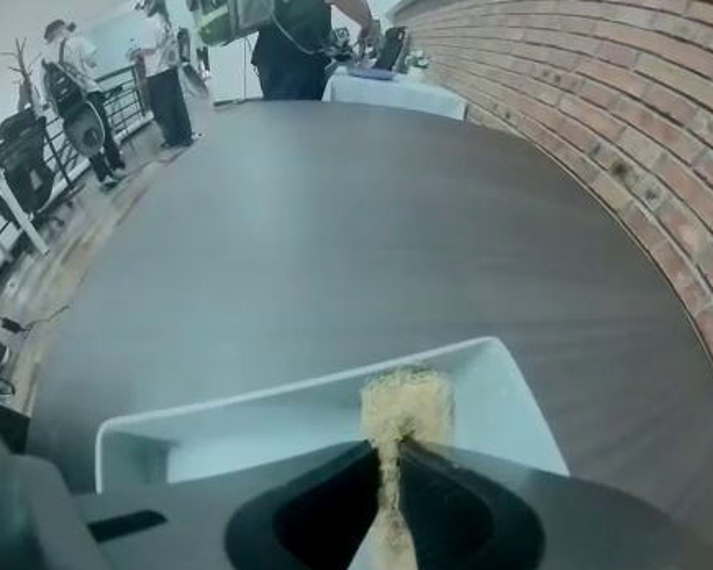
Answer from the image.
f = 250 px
The Euclidean distance from the tan scrubber at <402, 408> to the pan at <276, 415> measures 6.0 cm.
The distance from point <177, 366> to point <330, 135> is 38.6 cm.
From where the picture was taken, point <210, 370> is about 13.2 cm away.
The actual distance between point <192, 156> and point <253, 310> is close to 31.3 cm.
Out of point <354, 279> and the pan at <276, 415>, closest to the camera is the pan at <276, 415>.
